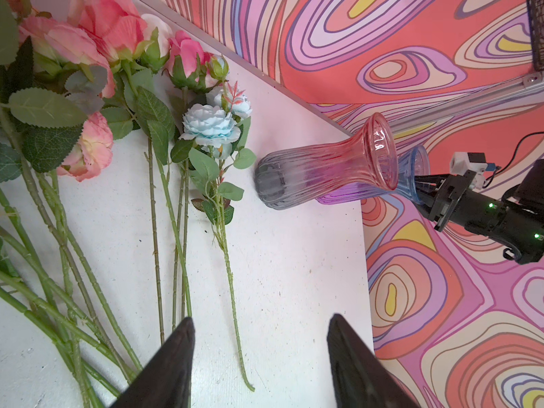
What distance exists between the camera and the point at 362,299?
2.294 feet

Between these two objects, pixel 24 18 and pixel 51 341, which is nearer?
pixel 24 18

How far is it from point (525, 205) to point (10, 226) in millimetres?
635

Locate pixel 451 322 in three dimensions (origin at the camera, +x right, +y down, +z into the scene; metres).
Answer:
(0.483, 0.299, 0.648)

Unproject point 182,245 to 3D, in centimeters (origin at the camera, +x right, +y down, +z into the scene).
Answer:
(-12.5, 5.4, 31.0)

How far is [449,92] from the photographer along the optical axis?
64.3 cm

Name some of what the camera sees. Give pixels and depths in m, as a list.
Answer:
- flowers (207, 123): 0.264 m
- pink-grey vase (320, 172): 0.348 m

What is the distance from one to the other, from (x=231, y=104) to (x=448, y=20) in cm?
44.5

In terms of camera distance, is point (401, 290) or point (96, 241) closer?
point (96, 241)

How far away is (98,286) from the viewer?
0.223 m

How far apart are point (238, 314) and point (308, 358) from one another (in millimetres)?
220

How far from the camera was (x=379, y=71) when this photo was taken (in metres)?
0.549

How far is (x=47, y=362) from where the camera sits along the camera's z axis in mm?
203

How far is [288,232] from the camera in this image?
484mm

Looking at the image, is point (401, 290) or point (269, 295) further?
point (401, 290)

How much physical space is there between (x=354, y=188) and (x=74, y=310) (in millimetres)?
369

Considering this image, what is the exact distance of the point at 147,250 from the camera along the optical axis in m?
0.277

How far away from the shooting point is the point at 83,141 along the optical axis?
7.76 inches
